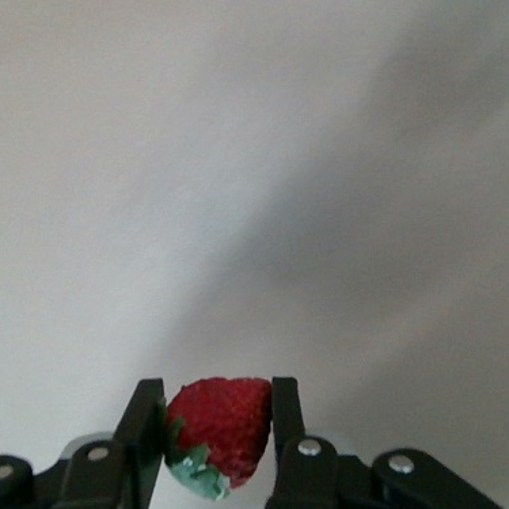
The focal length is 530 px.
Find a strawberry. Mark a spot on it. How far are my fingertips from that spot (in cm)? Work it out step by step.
Where the fingertips would meet: pixel (217, 405), depth ≈ 16.4 cm
Strawberry: pixel (219, 429), depth ≈ 13.4 cm
Forward = object depth - fingertip depth = 13.4 - 16.4 = -3.0 cm
Right of the fingertips ≈ 0.2 cm
Down from the fingertips ≈ -0.5 cm
Straight-line distance = √(forward² + right² + down²) = √((-3.0)² + 0.2² + (-0.5)²) = 3.0 cm
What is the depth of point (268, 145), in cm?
25.8
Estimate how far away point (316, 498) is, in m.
0.094
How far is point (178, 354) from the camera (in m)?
0.339
